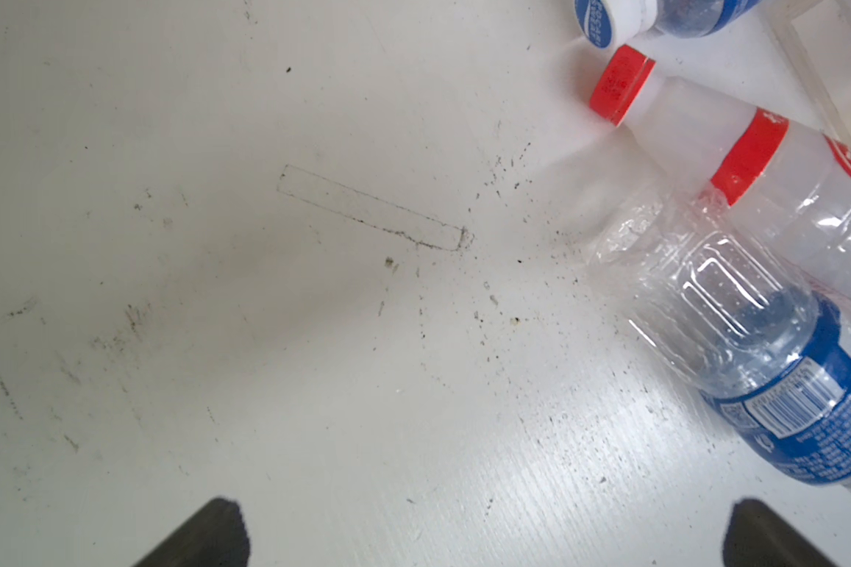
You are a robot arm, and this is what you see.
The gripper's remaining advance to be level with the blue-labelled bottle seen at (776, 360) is 0.080m.
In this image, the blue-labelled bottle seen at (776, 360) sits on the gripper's right.
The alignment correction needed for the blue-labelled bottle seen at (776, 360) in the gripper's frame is 0.105m right and 0.027m down.
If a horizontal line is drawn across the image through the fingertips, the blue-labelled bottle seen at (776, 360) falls above it.
